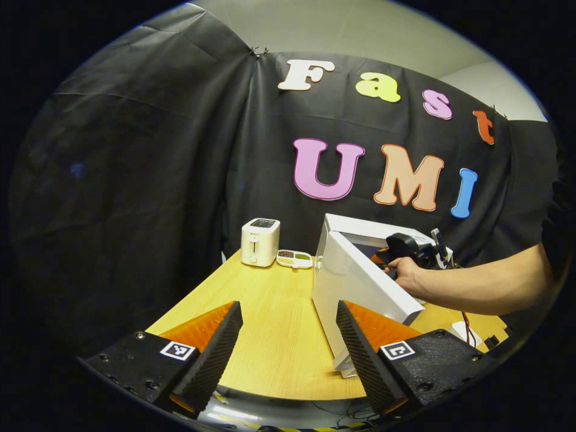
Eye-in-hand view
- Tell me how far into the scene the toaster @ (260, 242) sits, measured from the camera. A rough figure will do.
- Approximately 63 cm.
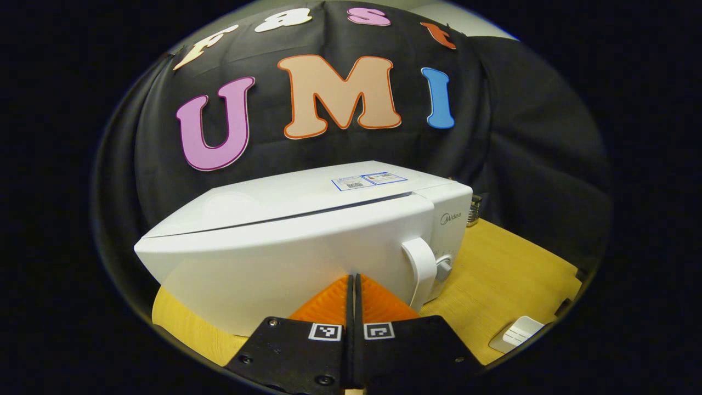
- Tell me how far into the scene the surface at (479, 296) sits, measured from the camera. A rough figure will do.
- Approximately 22 cm.
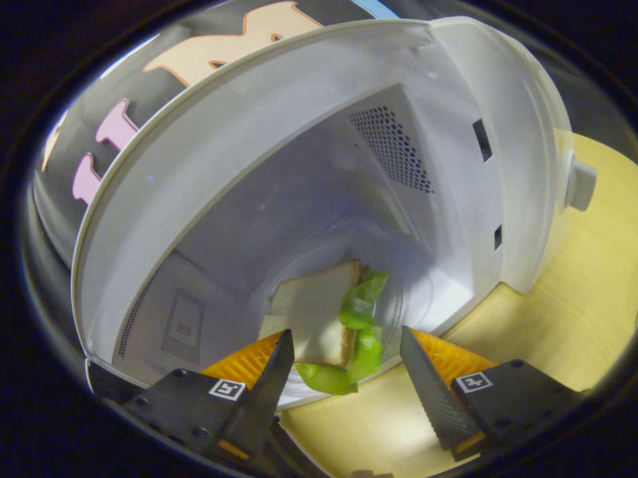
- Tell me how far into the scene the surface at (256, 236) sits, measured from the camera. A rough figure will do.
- Approximately 29 cm.
